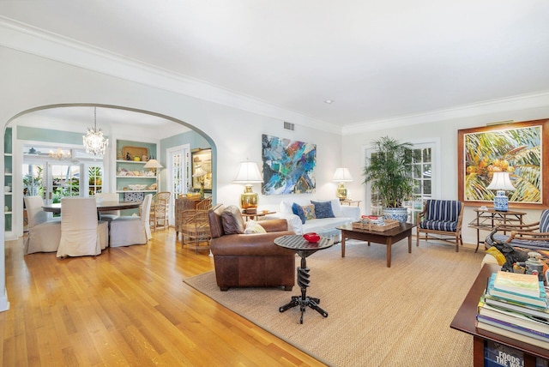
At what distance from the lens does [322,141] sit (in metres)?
6.37

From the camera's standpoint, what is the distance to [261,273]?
111 inches

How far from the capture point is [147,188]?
734 cm

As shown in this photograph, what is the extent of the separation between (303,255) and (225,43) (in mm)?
2411

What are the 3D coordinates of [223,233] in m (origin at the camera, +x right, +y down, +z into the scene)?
(-0.59, 0.58, 2.99)

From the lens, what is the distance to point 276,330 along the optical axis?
6.86 feet

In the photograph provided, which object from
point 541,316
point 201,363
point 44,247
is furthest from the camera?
point 44,247

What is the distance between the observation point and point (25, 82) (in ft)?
8.62

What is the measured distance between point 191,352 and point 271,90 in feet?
12.2

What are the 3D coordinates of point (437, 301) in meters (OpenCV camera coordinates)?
(1.65, 1.19, 2.59)

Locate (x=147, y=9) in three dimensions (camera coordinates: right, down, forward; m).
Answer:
(-1.13, -1.55, 2.28)

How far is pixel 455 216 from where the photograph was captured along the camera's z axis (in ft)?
15.7

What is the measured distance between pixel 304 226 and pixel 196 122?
2.48 metres

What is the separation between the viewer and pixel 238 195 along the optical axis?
15.0 ft

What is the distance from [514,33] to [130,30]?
156 inches

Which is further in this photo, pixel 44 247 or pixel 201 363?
pixel 44 247

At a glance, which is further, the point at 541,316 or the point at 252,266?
the point at 252,266

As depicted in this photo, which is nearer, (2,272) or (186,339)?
(186,339)

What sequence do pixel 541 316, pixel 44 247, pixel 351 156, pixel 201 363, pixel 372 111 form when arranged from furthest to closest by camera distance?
pixel 351 156, pixel 372 111, pixel 44 247, pixel 201 363, pixel 541 316

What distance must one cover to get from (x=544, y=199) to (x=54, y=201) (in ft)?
35.2

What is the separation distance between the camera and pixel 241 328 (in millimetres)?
2137

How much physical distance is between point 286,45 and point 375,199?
15.5 ft

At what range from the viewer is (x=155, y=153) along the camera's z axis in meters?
7.50
